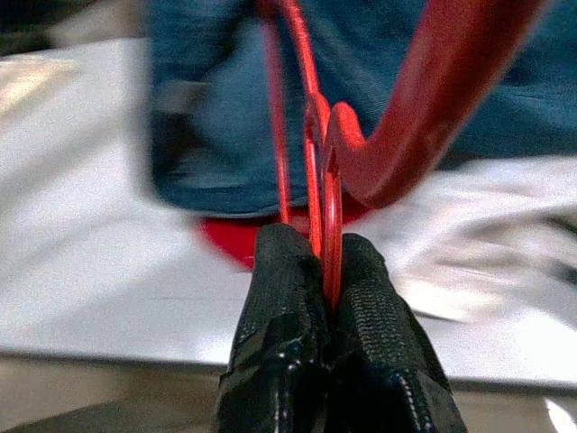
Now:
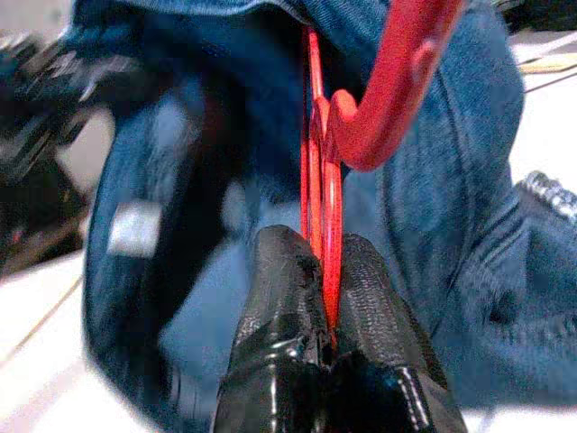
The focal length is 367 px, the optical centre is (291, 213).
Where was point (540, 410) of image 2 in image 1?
[517, 159]
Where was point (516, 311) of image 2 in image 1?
[533, 74]
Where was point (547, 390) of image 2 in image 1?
[533, 139]
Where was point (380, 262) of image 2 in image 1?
on the gripper
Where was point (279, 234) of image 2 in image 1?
on the gripper
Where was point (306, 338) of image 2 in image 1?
on the gripper
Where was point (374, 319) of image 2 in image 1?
on the gripper
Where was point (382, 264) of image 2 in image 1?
on the gripper
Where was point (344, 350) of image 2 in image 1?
on the gripper
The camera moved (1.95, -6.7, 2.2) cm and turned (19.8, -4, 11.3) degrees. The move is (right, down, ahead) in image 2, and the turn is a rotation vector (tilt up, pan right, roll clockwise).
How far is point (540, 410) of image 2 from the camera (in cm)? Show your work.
Match in image 1: (517, 159)
Lens distortion: small
Without the rotation = (517, 159) rotated by (-19.8, 4, -11.3) degrees = (548, 239)
Disparity in y = 239 - 410 = -171 px
Pixels from centre = 239 - 213 = 26 px
Depth = (focal length * move down - pixels from centre * move ahead) / disparity = (367 * (-6.7) - 26 * 2.2) / (-171) = (-2458.9 - 57.2) / (-171) = -2516.1 / (-171) = 14.7 cm
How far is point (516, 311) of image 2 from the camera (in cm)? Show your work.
Match in image 1: (533, 74)
Lens distortion: small
Without the rotation = (533, 74) rotated by (-19.8, 4, -11.3) degrees = (529, 159)
Disparity in y = 159 - 311 = -152 px
Pixels from centre = 159 - 213 = -54 px
Depth = (focal length * move down - pixels from centre * move ahead) / disparity = (367 * (-6.7) - (-54) * 2.2) / (-152) = (-2458.9 - (-118.8)) / (-152) = -2340.1 / (-152) = 15.4 cm
